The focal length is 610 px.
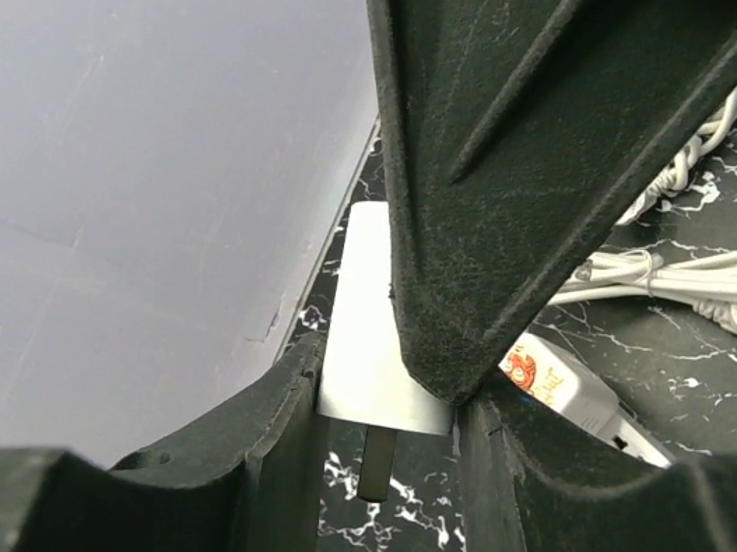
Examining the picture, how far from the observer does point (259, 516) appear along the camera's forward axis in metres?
0.073

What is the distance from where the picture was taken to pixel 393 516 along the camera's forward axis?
50.4 centimetres

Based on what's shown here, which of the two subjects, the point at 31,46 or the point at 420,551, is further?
the point at 31,46

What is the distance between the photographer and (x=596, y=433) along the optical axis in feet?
1.217

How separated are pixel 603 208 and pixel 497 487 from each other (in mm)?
43

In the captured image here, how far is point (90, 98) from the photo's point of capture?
21.72 inches

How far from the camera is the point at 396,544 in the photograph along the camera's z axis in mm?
493

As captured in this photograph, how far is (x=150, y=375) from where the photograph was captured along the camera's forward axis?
2.090ft

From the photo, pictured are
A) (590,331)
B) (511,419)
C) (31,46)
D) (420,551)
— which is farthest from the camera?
(31,46)

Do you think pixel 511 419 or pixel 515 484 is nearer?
pixel 515 484

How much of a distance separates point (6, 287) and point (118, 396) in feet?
0.497

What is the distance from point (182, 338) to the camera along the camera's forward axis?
0.651 m

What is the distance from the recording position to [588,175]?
0.089 meters

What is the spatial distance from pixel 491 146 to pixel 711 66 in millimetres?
32

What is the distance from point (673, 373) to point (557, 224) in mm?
350

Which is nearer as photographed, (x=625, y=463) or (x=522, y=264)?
(x=625, y=463)

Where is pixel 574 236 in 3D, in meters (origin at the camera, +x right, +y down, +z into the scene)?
(0.031, -0.006, 0.090)

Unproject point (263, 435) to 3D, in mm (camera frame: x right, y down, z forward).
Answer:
(-14, 22, 85)

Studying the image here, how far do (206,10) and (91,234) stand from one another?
243mm

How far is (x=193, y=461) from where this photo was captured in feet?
0.239

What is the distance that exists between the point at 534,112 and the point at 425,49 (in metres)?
0.020

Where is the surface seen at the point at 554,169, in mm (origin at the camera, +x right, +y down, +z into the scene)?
(28, -16, 91)

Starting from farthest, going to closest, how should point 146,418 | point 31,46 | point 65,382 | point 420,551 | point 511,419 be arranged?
point 146,418
point 65,382
point 31,46
point 420,551
point 511,419
